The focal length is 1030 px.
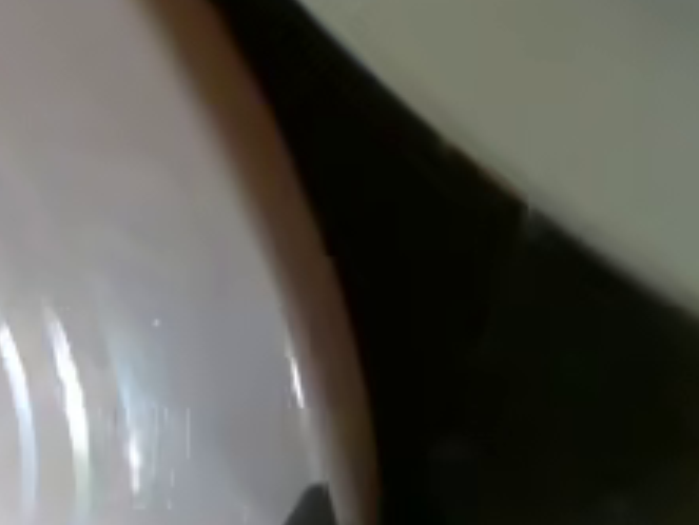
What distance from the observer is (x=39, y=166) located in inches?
4.15

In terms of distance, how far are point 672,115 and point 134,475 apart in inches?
2.81

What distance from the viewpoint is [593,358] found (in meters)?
0.089

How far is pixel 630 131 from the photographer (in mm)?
79

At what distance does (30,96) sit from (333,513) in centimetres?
5.0

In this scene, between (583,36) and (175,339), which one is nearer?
(583,36)

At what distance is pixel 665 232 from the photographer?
0.266ft

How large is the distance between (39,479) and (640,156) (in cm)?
8.1

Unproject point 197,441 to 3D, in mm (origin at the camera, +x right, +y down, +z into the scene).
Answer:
(-16, 18, 110)

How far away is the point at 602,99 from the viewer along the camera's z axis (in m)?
0.079

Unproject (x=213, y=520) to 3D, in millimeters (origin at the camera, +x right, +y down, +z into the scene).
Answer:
(-14, 27, 113)

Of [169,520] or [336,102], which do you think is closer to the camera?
[336,102]

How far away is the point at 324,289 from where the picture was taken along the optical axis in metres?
0.097

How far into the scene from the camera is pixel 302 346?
97 millimetres

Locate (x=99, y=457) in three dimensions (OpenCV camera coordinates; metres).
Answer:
(-0.028, 0.022, 0.118)

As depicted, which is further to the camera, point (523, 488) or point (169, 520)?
point (169, 520)

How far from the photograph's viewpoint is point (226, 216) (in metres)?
0.097

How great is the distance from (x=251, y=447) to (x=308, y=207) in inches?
1.05

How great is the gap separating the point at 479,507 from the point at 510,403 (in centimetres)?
1.2

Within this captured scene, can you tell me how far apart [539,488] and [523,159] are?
0.032 m

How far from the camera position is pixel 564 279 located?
0.087m
